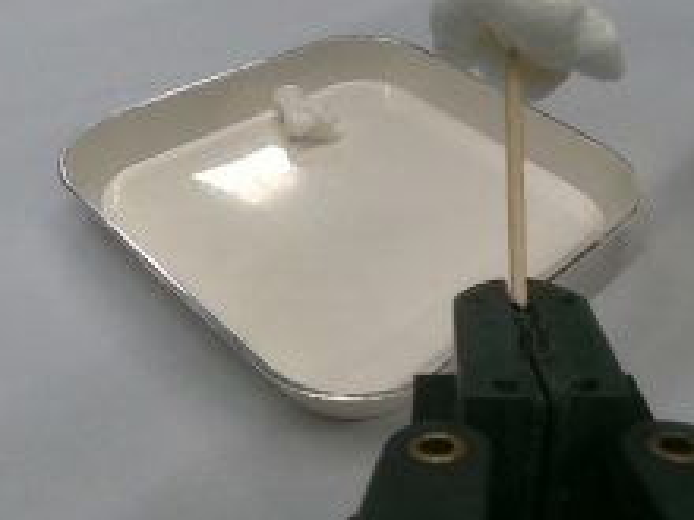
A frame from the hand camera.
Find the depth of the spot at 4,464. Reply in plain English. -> The picture puts the spot at 4,464 at a depth of 16.9 centimetres.
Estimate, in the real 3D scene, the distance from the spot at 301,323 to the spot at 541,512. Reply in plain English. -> The 3D distance between the spot at 301,323 and the spot at 541,512 comes to 12.8 centimetres.
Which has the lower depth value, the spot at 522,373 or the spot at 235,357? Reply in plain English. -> Depth-wise, of the spot at 522,373 and the spot at 235,357, the nearer is the spot at 522,373.
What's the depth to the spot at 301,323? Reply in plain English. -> The spot at 301,323 lies at roughly 20.0 centimetres from the camera.
